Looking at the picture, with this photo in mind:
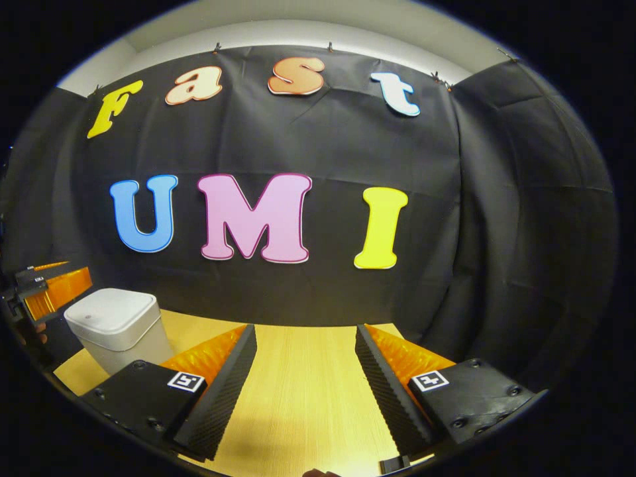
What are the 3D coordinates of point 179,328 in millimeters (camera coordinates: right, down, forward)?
(-525, 396, 617)

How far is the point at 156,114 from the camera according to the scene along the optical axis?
0.463 metres

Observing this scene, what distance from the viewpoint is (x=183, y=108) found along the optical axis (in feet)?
1.650

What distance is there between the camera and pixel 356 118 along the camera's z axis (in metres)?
0.637

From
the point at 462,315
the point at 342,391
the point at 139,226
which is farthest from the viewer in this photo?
the point at 462,315

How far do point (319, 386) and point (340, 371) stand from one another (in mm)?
95

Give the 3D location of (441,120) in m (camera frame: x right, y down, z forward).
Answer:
(0.576, -0.608, 0.691)

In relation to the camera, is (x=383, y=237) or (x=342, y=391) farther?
(x=383, y=237)

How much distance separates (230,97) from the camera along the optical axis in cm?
54.6

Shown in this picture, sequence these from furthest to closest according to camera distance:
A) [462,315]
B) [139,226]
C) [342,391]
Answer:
1. [462,315]
2. [139,226]
3. [342,391]

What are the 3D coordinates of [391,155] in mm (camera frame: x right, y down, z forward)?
(266, -335, 670)

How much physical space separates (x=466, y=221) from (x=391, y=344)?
870 millimetres

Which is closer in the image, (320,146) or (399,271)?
(320,146)

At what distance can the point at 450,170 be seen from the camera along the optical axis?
2.355ft

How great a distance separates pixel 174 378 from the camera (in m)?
0.054

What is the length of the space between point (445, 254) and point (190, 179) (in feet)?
3.305

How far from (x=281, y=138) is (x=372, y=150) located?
31.0cm

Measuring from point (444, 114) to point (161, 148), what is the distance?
3.904ft

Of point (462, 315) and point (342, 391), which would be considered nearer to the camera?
point (342, 391)

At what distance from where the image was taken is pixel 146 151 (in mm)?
504

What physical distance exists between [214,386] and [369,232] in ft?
2.233

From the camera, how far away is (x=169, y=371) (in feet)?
0.189

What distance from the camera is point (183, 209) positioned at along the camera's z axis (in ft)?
1.977
